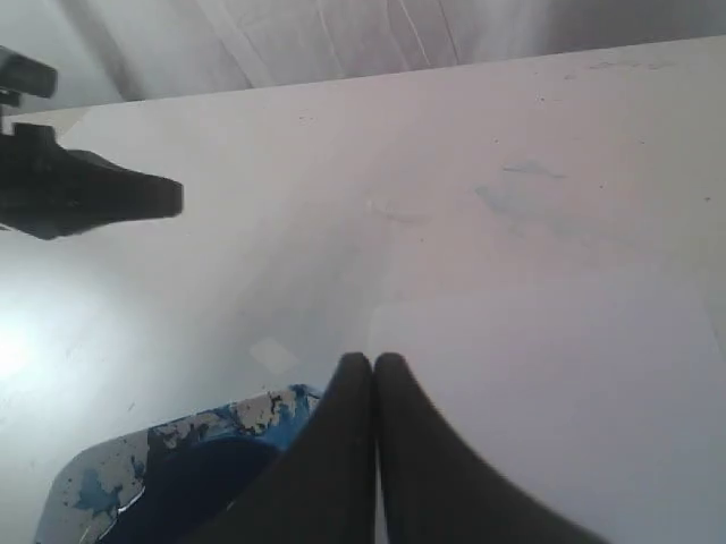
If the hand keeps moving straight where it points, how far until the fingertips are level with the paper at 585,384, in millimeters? 169
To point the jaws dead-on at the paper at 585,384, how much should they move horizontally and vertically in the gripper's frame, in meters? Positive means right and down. [+0.127, +0.110]
